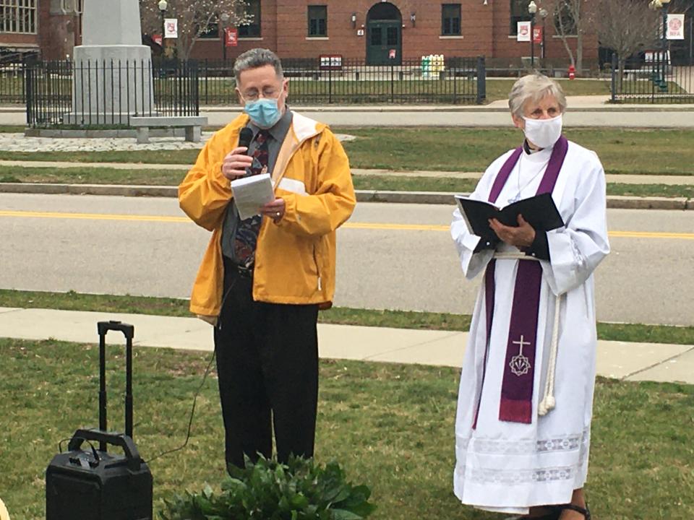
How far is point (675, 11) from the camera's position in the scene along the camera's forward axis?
2793 inches

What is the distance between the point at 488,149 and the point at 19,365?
1711 centimetres

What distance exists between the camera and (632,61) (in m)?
66.4

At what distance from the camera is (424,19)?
240ft

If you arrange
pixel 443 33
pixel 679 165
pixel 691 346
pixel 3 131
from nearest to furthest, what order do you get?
pixel 691 346 → pixel 679 165 → pixel 3 131 → pixel 443 33

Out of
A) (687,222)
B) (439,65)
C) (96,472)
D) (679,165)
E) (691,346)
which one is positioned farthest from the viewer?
(439,65)

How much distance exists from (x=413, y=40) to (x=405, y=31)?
67 centimetres

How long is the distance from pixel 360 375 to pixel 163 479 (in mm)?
2315

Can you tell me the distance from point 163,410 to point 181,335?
215 cm

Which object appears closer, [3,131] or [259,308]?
[259,308]

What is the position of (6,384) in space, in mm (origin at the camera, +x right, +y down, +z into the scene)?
(-2064, 757, 7875)

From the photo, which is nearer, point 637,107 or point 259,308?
point 259,308

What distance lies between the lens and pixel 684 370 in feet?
26.9

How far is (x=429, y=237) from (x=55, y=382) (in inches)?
281

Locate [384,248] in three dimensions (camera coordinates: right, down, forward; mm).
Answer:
(394, -126, 13742)

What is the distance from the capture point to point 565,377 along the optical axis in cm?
502

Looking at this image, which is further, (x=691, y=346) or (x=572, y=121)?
(x=572, y=121)

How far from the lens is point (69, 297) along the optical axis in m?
10.9

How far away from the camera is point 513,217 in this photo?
5.00 meters

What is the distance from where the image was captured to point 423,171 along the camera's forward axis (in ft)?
70.4

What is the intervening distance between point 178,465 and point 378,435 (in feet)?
3.64

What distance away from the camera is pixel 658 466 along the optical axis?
20.4ft

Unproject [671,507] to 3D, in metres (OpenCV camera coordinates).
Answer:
(1.40, 1.07, 5.62)
